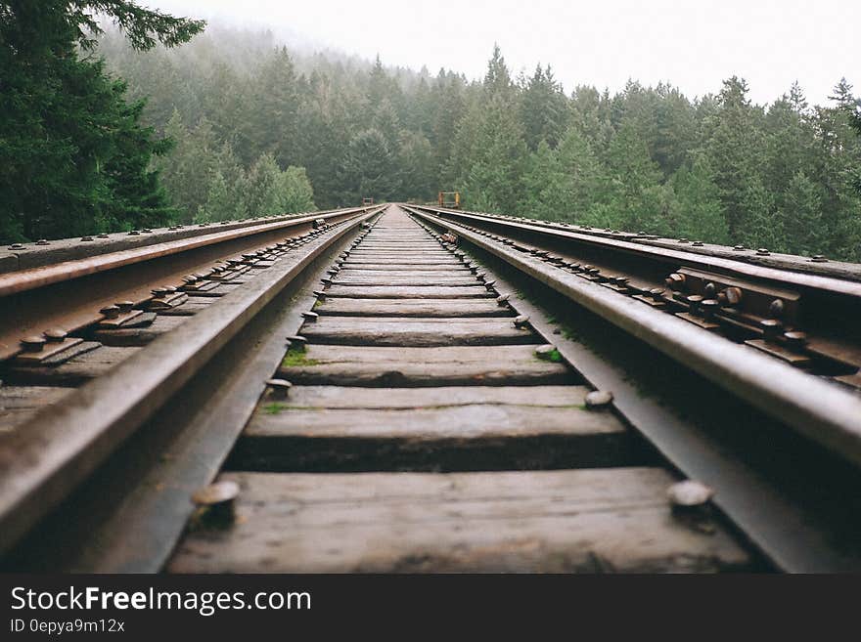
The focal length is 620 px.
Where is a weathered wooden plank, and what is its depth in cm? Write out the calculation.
Location: (458, 527)
Edges: (184, 538), (716, 527)
Size in the image = √((716 - 184)² + (538 - 527)²) = 532 px
Physical size ≈ 56.0 cm
Distance from the camera = focal length × physical size / size in the image = 620 × 56.0 / 532 = 65.3 cm
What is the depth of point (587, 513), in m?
0.656
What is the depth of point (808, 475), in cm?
65.1
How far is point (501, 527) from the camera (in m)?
0.652
